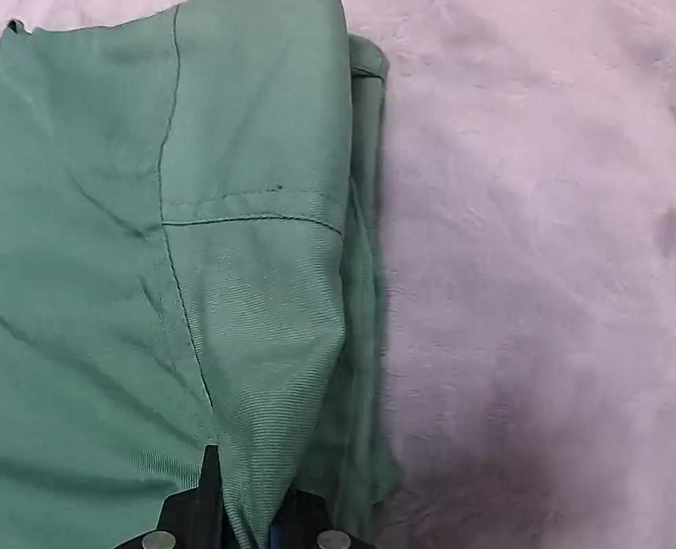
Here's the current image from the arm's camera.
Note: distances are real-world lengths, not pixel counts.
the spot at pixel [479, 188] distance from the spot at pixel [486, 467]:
0.106m
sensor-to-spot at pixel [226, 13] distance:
0.168m
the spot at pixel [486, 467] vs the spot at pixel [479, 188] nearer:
the spot at pixel [486, 467]
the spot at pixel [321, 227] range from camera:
0.121m
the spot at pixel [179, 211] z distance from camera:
0.141m
